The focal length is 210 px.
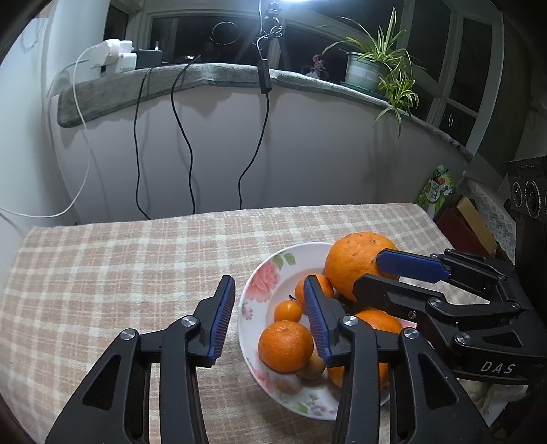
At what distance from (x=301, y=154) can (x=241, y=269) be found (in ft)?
1.111

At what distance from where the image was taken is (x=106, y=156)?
1.039 ft

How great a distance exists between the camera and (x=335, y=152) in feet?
1.604

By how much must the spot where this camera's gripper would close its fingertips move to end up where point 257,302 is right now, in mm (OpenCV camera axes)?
(-10, 30, 43)

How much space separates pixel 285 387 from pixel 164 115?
1.413 feet

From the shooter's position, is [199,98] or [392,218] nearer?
[199,98]

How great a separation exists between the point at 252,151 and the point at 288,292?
1.071 ft

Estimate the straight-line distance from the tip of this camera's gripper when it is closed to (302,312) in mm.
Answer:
80

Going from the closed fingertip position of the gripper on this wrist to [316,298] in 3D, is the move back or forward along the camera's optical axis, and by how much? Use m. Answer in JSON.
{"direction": "back", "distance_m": 0.036}

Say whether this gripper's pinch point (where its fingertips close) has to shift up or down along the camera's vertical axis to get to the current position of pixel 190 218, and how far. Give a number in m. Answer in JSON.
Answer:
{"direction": "up", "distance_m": 0.046}

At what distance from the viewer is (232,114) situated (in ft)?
1.176

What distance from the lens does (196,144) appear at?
37.9 cm

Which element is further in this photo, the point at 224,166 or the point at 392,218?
the point at 224,166

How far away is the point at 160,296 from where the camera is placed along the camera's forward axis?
0.603 feet

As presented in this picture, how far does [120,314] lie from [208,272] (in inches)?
4.28

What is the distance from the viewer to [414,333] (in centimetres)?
6.0

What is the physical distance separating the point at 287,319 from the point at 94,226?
28.1cm

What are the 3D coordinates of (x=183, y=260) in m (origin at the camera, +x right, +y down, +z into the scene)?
(-0.097, 0.038, 0.221)

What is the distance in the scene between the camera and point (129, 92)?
0.252 meters

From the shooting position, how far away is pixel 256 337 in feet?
0.490

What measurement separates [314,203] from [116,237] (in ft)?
1.635

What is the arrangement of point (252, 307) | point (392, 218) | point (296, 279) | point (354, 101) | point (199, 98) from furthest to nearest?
point (354, 101) > point (392, 218) > point (199, 98) > point (296, 279) > point (252, 307)

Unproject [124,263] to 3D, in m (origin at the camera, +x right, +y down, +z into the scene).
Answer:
(-0.166, 0.042, 0.197)

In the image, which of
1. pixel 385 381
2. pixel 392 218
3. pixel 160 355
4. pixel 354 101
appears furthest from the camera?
pixel 354 101

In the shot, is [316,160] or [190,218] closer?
[190,218]

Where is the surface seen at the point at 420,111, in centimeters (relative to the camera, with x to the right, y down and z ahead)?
(132.7, -101.6, 128.9)

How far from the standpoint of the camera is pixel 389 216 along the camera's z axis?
14.33 inches
